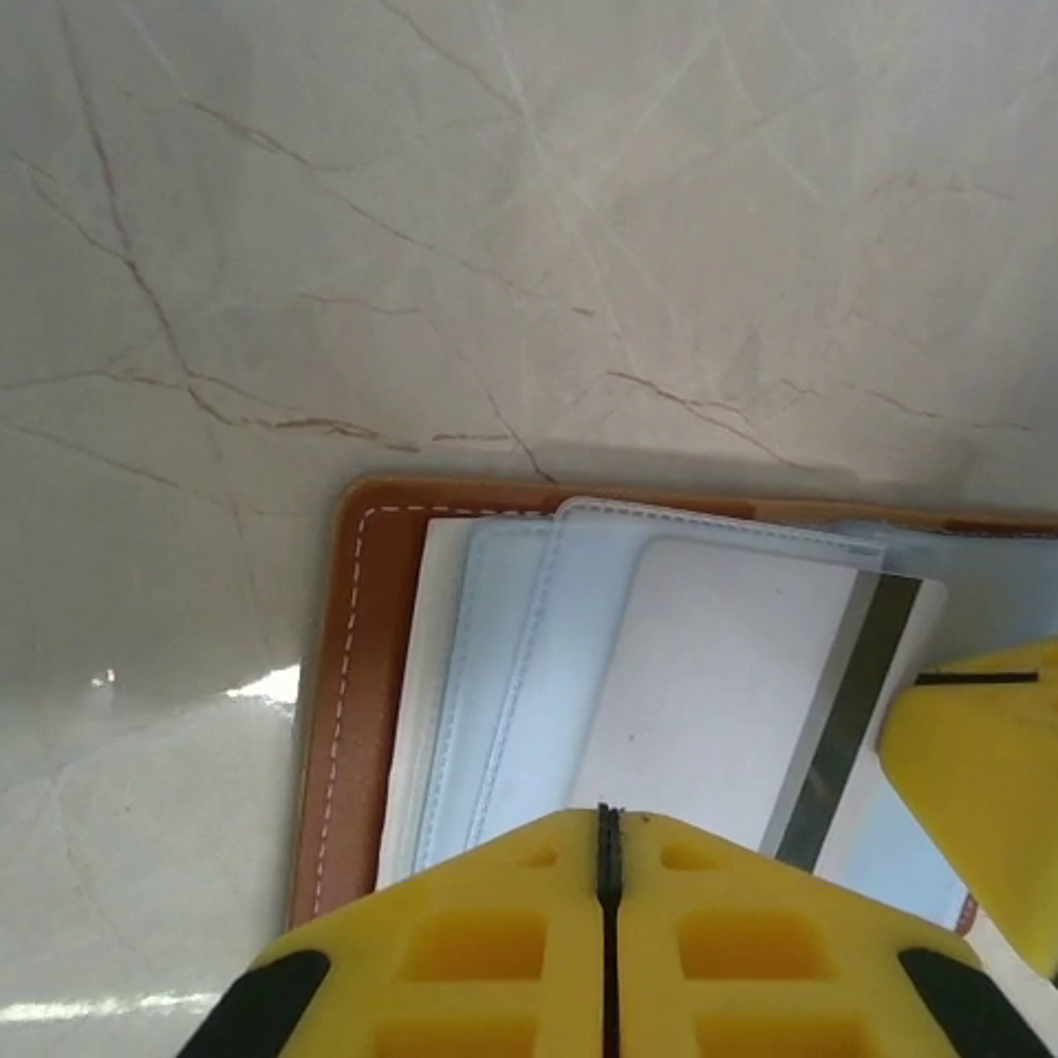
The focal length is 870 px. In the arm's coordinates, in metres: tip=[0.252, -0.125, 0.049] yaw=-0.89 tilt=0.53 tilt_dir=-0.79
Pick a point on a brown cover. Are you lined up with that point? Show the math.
Brown cover: at (349, 693)
Going straight down, the gripper lands at: (519, 746)
Error right in the image ~ -0.019 m
Error up in the image ~ 0.010 m
Image right, in the arm's axes = (cos(yaw), sin(yaw)) = (cos(-0.89), sin(-0.89)) = (0.629, -0.777)
Image up, in the arm's axes = (-sin(yaw), cos(yaw)) = (0.777, 0.629)
Move = error right * image right + error up * image up = -0.019 * (0.629, -0.777) + 0.010 * (0.777, 0.629) = (-0.004, 0.021) m
New position = tip + move = (0.252, -0.125) + (-0.004, 0.021) = (0.248, -0.104) m
Length of the move = sqrt((-0.004)**2 + 0.021**2) = 0.021 m
Lined up (within 0.02 m)? 0.021 >= 0.02, so no
